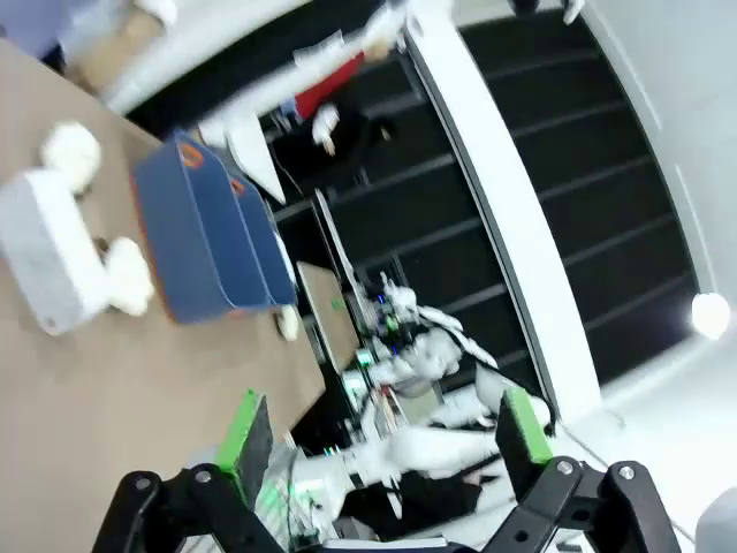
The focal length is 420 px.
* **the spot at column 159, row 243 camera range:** 52.9 cm
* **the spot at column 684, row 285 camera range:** 398.6 cm
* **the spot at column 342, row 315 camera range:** 277.3 cm
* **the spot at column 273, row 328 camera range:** 97.4 cm
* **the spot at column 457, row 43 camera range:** 434.3 cm
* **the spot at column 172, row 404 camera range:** 45.7 cm
